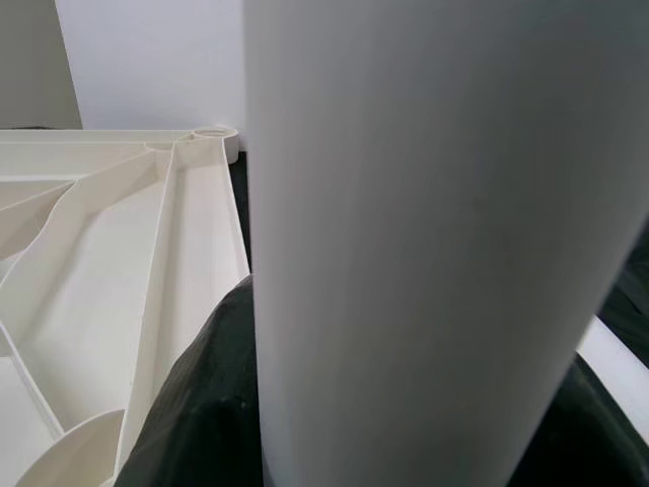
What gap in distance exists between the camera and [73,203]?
1.119 ft

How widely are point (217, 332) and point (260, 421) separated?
0.050 ft

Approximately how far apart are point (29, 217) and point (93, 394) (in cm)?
20.7

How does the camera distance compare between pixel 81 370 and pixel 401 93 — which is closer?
pixel 401 93

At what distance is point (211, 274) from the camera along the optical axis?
26.0 cm

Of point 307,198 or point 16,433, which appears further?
point 16,433

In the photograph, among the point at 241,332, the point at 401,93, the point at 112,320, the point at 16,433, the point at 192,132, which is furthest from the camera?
the point at 192,132

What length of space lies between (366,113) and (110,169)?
421 millimetres

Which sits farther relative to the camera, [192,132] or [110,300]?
[192,132]

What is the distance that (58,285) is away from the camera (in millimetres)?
239

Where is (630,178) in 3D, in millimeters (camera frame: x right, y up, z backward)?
(36, 7, -48)

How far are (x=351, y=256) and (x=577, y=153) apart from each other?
28mm

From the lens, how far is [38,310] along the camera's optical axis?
21.8 cm

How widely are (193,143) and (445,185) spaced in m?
0.51

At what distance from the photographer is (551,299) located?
2.10 inches

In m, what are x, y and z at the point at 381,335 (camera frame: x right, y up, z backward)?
(0.008, -0.013, -0.056)

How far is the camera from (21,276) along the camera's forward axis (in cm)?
23.3

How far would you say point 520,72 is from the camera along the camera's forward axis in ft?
0.14

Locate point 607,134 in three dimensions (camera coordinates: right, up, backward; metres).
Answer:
(0.031, 0.011, -0.044)

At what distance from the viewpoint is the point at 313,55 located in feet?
0.16

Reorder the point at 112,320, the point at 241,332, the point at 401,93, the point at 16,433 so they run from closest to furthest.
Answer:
1. the point at 401,93
2. the point at 241,332
3. the point at 16,433
4. the point at 112,320

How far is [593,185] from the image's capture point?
47 mm
